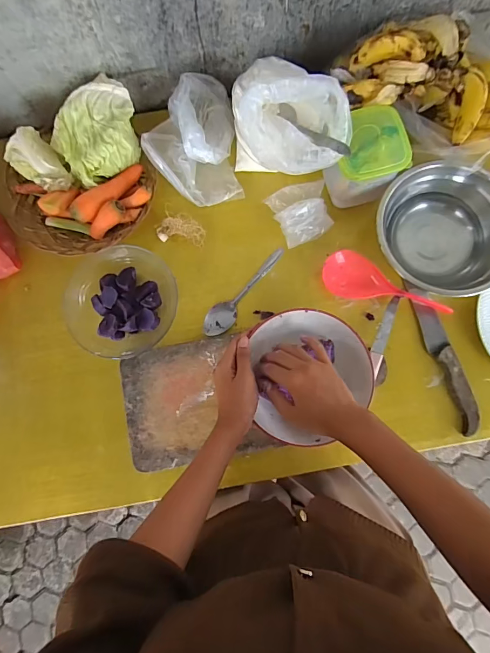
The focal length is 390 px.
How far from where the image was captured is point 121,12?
1.578 feet

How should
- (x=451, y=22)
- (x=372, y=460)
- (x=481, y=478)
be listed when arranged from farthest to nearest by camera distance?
1. (x=481, y=478)
2. (x=451, y=22)
3. (x=372, y=460)

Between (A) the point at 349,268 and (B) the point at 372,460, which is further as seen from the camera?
(A) the point at 349,268

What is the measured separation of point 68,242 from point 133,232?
0.335ft

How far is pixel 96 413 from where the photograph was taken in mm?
568

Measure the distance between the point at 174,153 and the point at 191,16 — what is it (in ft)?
0.54

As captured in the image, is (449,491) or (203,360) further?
(203,360)

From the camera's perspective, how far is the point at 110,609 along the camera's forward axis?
0.29 m

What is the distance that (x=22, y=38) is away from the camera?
1.611 ft

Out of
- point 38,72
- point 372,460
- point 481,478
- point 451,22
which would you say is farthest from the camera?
point 481,478

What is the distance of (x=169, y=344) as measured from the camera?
0.58 meters

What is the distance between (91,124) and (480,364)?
65.0 centimetres

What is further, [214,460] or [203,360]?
[203,360]

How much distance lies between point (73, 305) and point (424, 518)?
1.643 feet

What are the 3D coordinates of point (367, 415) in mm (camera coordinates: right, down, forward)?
(133, 96, 423)

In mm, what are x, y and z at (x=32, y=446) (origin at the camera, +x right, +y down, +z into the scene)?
(-307, 173, 563)

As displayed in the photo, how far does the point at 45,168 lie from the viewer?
554mm

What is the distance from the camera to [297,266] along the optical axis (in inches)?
23.43

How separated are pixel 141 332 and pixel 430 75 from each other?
0.52 metres

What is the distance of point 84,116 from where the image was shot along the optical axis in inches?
21.42

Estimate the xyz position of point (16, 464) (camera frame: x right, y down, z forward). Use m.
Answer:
(-0.327, 0.199, 0.560)

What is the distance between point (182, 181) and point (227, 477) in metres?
0.44

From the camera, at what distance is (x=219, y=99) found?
2.032ft
